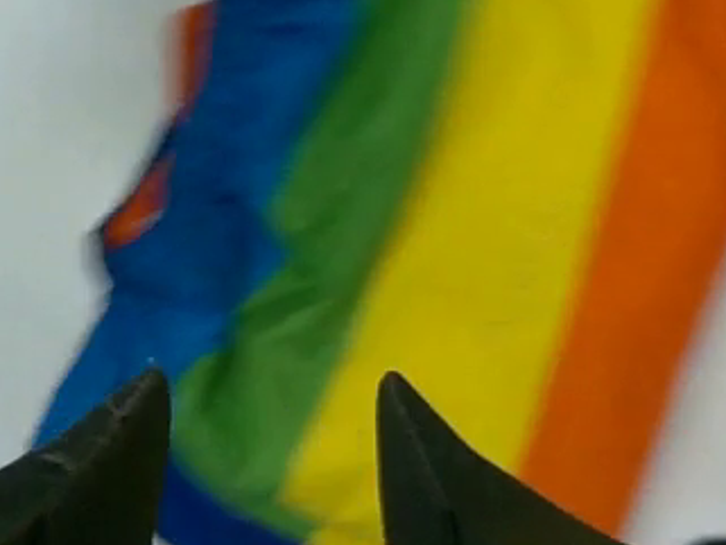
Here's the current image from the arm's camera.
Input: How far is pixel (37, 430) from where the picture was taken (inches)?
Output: 14.2 in from the camera.
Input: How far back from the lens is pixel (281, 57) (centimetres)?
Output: That's 33.8 cm.
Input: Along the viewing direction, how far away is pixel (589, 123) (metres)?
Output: Somewhere near 0.346 m.
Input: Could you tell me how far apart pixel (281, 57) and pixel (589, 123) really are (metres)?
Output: About 0.120 m apart.
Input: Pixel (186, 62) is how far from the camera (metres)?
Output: Around 0.358 m.
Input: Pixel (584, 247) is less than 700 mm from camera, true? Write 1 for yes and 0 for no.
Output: 1
